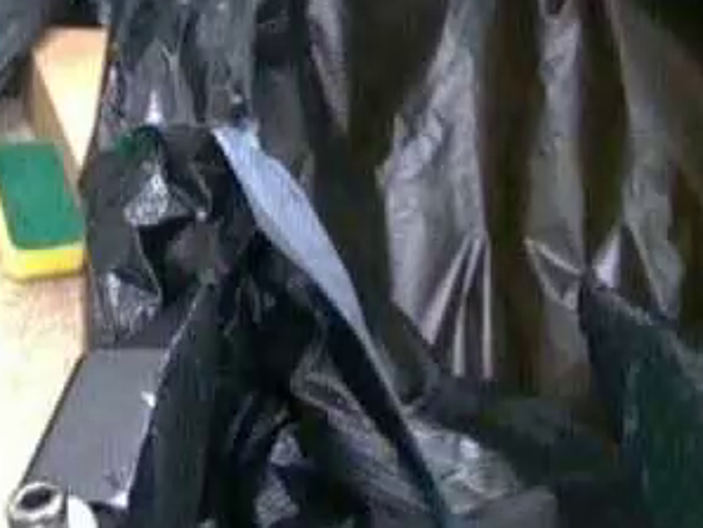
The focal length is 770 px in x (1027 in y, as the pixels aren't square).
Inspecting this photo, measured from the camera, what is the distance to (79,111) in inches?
28.11

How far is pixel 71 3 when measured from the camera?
778 mm

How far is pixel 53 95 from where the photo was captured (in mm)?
714

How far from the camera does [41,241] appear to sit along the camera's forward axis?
0.640 metres
